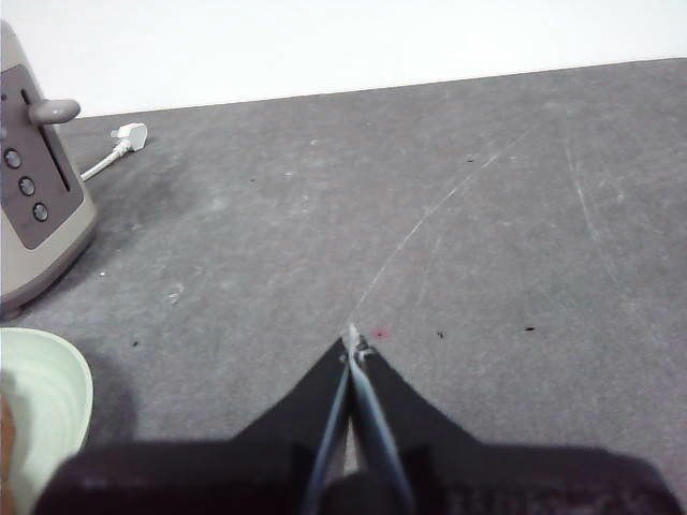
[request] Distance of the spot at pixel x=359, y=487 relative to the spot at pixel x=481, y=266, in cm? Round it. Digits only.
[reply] 26
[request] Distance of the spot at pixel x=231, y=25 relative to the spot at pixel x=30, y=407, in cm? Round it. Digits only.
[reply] 59
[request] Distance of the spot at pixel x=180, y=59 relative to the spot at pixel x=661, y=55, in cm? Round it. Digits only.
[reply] 69
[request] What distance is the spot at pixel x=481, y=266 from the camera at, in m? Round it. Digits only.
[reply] 0.35
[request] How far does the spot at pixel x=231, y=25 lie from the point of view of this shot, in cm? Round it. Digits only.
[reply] 70
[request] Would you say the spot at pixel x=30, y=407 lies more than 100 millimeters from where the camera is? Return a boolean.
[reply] true
